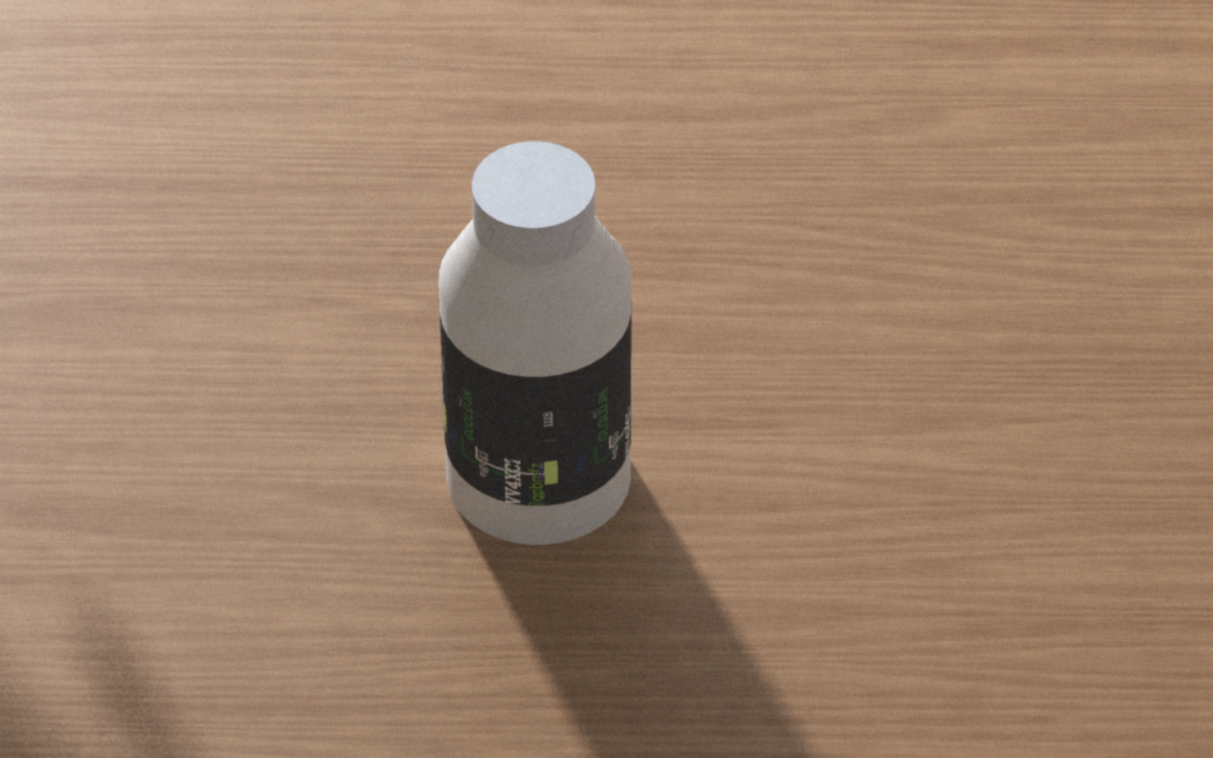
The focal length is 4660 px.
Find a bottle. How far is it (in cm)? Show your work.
Pixel: (535, 351)
Edges: (441, 342), (630, 342)
Span in the image = 630 − 441 = 189 px
True span ≈ 4.7 cm
Distance = focal length × true span / span in the image = 4660 × 4.7 / 189 = 115.9 cm
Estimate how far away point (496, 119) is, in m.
1.30
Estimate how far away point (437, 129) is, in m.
1.30
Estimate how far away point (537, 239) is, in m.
1.13
